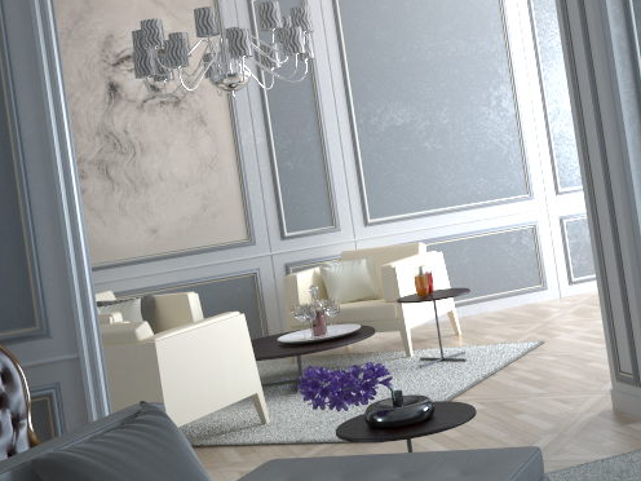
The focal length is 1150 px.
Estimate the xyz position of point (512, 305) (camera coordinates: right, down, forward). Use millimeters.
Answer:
(1375, 469, 8192)

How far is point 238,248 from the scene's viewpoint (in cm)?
771

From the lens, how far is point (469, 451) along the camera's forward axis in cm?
300

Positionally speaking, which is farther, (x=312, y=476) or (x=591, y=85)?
(x=591, y=85)

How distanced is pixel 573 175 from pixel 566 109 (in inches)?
19.2

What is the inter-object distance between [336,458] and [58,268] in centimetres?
125

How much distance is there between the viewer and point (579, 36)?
449 centimetres

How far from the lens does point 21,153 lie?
3835 millimetres

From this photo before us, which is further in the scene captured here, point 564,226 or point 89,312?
point 564,226

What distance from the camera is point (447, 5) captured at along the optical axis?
8037mm

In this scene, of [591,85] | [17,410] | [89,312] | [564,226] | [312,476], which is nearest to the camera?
[312,476]

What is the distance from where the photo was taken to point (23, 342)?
3.87 metres

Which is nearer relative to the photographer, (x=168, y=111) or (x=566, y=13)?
(x=566, y=13)

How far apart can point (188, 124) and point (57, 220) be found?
3.80m

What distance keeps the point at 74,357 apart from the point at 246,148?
3.96 m

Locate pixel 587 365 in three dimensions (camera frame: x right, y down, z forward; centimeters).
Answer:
(134, 63, 571)

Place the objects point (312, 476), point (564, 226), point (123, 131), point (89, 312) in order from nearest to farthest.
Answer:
point (312, 476), point (89, 312), point (123, 131), point (564, 226)

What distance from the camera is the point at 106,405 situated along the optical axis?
13.0 feet

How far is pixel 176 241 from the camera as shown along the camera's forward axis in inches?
300

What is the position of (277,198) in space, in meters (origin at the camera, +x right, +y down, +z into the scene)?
(-0.29, -0.28, 7.76)

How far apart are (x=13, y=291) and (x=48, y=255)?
0.16 metres

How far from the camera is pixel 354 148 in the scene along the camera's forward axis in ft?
25.9

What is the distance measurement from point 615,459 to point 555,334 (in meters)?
2.85
